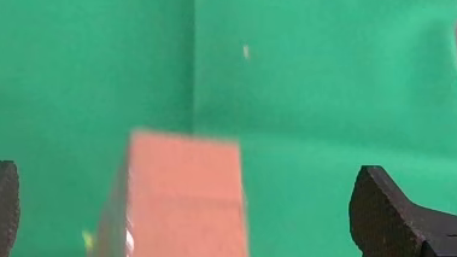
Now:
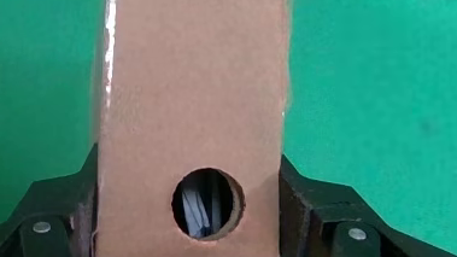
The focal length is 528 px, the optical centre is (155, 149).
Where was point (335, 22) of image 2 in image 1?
[275, 189]
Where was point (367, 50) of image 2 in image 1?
[307, 206]
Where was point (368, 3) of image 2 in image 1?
[297, 168]
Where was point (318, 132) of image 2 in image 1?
out of view
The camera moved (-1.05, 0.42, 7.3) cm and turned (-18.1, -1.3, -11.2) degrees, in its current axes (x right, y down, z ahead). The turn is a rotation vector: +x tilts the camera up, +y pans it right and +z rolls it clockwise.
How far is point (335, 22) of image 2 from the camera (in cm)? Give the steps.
In image 1: (275, 189)
Lens distortion: small
Corrected for the turn = (275, 189) rotated by (18.1, 1.3, 11.2) degrees = (296, 45)
Disparity in x = 296 - 335 = -39 px
Pixels from centre = 296 - 155 = 141 px
Depth = (focal length * move right - pixels from centre * move ahead) / disparity = (528 * (-1.05) - 141 * 7.3) / (-39) = (-554.4 - 1029.3) / (-39) = -1583.7 / (-39) = 40.6 cm
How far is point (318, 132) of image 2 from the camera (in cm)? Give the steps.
In image 1: out of view, so can't triangulate
Estimated depth ≈ 39.6 cm
